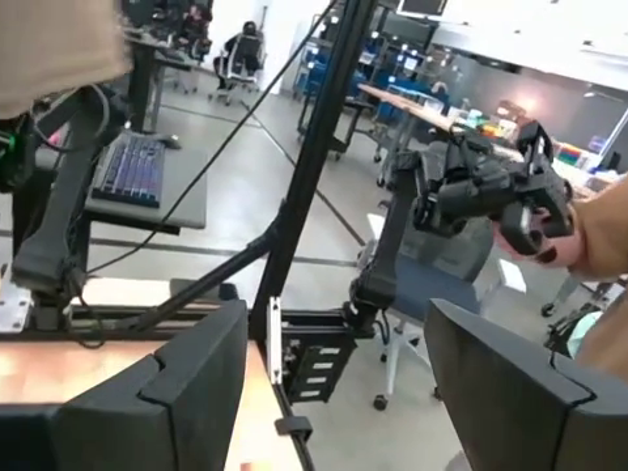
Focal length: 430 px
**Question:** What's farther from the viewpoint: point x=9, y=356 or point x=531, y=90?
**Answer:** point x=531, y=90

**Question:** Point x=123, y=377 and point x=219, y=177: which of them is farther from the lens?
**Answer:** point x=219, y=177

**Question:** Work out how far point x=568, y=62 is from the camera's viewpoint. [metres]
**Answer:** ~5.4m

